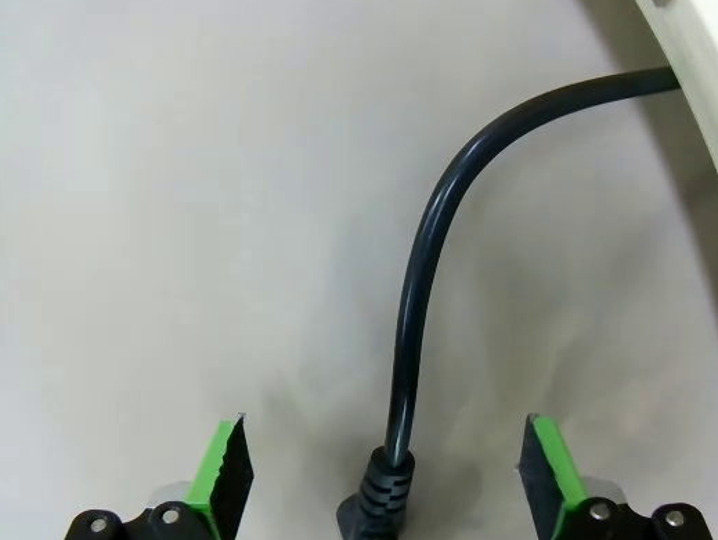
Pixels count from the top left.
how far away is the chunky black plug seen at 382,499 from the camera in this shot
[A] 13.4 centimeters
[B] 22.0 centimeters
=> A
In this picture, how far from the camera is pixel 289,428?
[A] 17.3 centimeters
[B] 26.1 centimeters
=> A
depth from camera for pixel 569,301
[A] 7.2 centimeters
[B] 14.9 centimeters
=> B
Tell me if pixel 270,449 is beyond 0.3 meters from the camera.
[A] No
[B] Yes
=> A
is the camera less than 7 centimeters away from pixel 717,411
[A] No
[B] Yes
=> A
